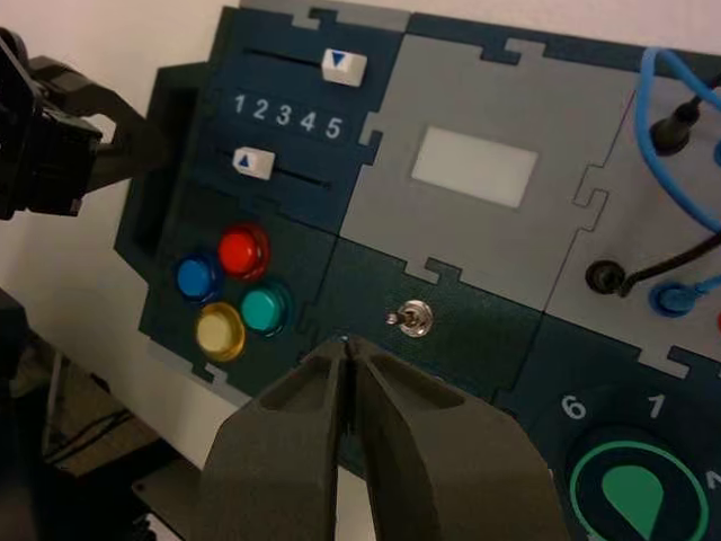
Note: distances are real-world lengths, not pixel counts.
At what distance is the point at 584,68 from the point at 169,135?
0.221m

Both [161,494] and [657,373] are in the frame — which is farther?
[161,494]

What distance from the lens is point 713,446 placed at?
0.618ft

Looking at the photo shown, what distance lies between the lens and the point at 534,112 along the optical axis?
20.8 centimetres

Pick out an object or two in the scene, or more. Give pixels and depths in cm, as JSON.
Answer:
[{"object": "top switch", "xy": [414, 320], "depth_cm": 22.6}]

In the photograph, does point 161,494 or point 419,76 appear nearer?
point 419,76

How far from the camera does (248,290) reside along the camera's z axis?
0.257 m

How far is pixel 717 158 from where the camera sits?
0.187 meters

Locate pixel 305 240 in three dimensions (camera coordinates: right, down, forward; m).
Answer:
(-0.029, -0.015, 0.246)

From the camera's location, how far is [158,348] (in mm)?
285

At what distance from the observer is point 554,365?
0.207m

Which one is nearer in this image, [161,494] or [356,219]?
[356,219]

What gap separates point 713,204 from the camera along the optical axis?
0.187 metres

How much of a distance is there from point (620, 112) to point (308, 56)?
0.146 m

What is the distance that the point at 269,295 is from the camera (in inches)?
9.66

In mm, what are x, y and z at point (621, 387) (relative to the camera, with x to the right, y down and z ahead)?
(102, 46, 198)

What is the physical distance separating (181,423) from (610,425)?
1.010ft

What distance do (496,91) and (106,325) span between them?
0.365m
